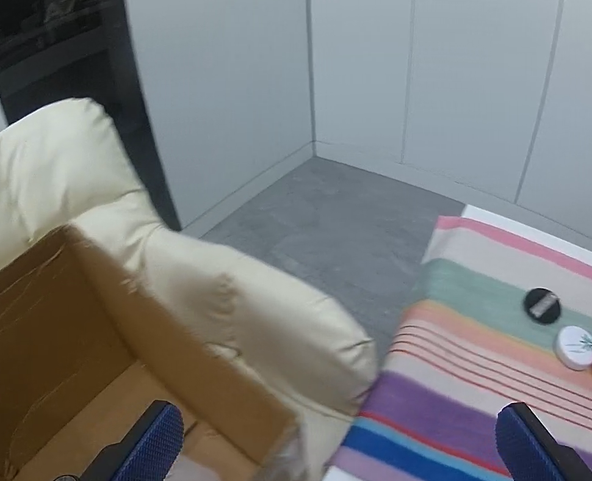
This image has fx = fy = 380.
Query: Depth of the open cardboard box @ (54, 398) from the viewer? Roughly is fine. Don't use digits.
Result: thirty-five centimetres
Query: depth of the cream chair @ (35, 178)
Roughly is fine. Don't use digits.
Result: forty-one centimetres
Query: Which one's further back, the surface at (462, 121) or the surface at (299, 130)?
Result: the surface at (299, 130)
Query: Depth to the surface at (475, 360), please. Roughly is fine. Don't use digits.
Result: thirty-five centimetres
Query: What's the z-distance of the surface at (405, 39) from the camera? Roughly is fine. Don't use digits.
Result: one hundred fourteen centimetres
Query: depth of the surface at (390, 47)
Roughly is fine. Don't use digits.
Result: one hundred nineteen centimetres
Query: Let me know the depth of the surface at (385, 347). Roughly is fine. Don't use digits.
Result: ninety-one centimetres
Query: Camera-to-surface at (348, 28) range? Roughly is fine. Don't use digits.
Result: one hundred twenty-five centimetres
